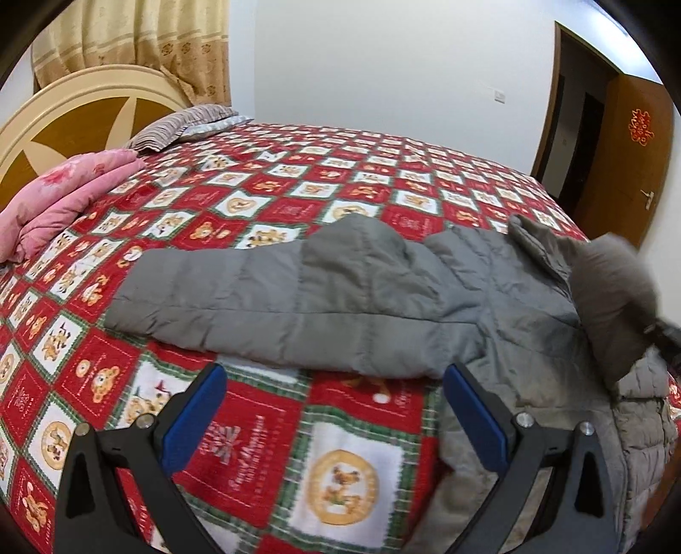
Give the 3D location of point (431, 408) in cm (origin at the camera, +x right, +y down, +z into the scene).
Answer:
(8.1, 9.6, 18.9)

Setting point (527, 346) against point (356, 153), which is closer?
point (527, 346)

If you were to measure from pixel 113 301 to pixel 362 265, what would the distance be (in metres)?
0.292

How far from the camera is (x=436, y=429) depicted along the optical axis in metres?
0.175

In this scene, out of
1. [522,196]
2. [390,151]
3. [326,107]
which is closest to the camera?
[522,196]

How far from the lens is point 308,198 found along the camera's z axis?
463mm

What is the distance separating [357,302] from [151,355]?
0.211 m

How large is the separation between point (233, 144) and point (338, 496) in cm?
109.1

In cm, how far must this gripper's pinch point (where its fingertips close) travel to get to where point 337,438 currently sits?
8.5

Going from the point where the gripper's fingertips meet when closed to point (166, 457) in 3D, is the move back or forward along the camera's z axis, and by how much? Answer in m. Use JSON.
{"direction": "back", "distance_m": 0.074}

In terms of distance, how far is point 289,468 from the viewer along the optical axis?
0.153 meters

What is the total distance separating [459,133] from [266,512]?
8.071 feet

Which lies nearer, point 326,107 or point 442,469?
point 442,469

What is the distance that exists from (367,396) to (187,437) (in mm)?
153

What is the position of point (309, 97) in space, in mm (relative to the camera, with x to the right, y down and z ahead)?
(-210, -1723, 1854)

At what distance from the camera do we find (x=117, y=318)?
0.216 metres

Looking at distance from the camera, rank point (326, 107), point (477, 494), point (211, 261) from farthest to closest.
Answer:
point (326, 107) → point (211, 261) → point (477, 494)

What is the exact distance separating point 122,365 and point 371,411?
0.807ft

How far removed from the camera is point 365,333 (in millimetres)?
214

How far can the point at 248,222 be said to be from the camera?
0.391 metres

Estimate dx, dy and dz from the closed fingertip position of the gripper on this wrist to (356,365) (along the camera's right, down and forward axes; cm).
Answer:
(1.8, 2.2, 6.6)

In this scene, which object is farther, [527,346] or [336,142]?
[336,142]

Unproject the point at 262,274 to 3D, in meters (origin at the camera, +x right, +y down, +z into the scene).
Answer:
(-0.078, -0.019, 0.281)

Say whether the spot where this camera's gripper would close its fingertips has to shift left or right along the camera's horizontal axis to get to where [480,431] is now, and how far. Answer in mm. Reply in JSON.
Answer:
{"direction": "right", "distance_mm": 54}

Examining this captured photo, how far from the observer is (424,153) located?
0.891 meters

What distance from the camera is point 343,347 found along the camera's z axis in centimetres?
20.9

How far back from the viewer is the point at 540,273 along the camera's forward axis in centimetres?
31.5
